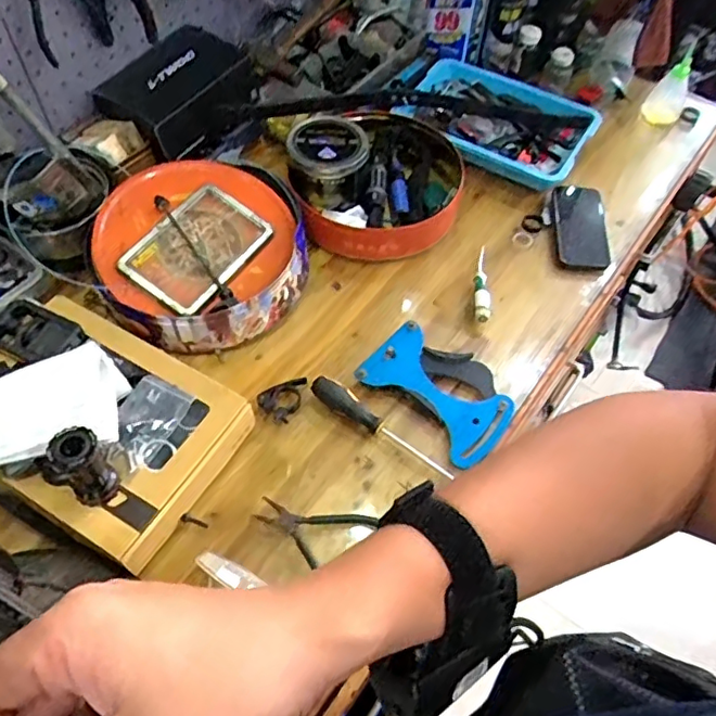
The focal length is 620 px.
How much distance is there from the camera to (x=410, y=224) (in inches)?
38.22

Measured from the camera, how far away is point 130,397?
73.2 cm

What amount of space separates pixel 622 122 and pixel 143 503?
1023 millimetres

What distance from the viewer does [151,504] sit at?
66.7 cm

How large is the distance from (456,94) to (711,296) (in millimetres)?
1423

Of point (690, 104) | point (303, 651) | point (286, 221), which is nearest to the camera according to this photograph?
point (303, 651)

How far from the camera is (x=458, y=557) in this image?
25.2 centimetres

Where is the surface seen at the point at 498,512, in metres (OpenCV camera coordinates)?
(0.064, 0.070, 0.279)

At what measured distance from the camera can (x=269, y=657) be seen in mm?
214

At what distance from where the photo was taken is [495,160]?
1058mm

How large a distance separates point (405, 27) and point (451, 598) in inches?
43.51

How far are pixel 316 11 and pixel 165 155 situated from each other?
1.410 ft

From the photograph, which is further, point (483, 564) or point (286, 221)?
point (286, 221)

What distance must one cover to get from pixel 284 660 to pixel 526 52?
114.6 centimetres

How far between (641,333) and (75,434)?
185.5 cm

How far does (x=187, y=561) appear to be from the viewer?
708mm

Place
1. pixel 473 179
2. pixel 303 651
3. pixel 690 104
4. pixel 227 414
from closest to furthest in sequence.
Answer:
pixel 303 651 → pixel 227 414 → pixel 473 179 → pixel 690 104

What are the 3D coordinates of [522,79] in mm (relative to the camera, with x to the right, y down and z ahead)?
(298, -505, 1117)

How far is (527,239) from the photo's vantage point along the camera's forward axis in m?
0.99

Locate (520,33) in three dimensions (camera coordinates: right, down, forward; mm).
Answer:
(281, -563, 1066)

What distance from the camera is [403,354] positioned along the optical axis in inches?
32.35

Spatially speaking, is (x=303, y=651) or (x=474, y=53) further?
(x=474, y=53)

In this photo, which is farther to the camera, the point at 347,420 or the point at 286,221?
the point at 286,221
